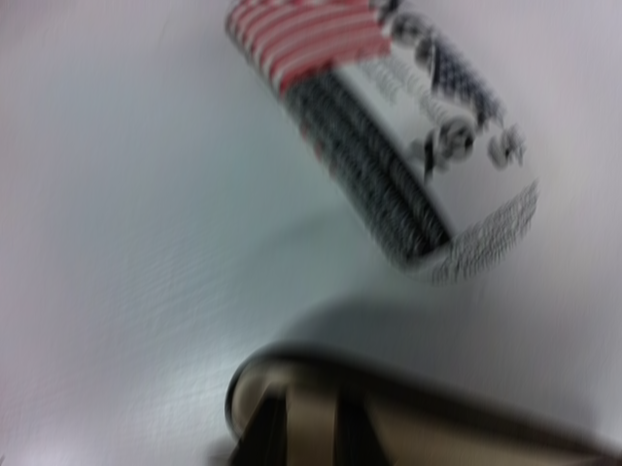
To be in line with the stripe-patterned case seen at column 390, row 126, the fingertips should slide 1 inch to the right.
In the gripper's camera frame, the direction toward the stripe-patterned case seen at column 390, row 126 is up.
